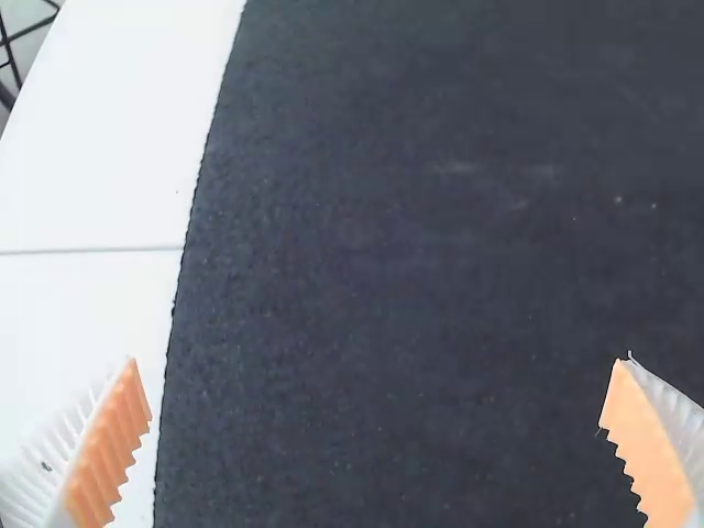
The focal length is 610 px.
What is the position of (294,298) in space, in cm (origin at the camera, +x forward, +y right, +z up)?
(37.0, -5.2, -1.4)

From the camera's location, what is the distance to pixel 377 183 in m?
0.394

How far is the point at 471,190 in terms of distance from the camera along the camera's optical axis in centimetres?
38.5

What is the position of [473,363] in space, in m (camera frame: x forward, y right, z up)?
(0.344, 0.054, -0.051)

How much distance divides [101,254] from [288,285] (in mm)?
158

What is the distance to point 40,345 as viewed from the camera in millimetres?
388

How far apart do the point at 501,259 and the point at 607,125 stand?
0.135 meters

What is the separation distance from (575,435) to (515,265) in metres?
0.110

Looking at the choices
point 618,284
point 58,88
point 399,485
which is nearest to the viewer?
point 399,485

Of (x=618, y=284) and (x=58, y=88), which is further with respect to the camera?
(x=58, y=88)

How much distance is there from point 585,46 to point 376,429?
0.328 meters

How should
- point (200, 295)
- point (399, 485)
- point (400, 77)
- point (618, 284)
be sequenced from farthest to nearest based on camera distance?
point (400, 77), point (200, 295), point (618, 284), point (399, 485)

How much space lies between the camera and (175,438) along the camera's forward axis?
1.127 ft

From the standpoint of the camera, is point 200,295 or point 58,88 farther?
point 58,88

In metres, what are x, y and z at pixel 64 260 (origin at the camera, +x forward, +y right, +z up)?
(0.415, -0.246, 0.012)

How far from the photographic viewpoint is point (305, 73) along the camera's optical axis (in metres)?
0.438

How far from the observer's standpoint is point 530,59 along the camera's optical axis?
1.390 ft

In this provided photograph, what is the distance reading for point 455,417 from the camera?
1.093 feet

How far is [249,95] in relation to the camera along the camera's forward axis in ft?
1.433

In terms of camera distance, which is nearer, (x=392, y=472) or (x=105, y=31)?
(x=392, y=472)

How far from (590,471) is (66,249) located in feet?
1.324

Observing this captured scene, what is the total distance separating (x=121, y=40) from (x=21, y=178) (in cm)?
16.5

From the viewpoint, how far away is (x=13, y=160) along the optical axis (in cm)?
46.5
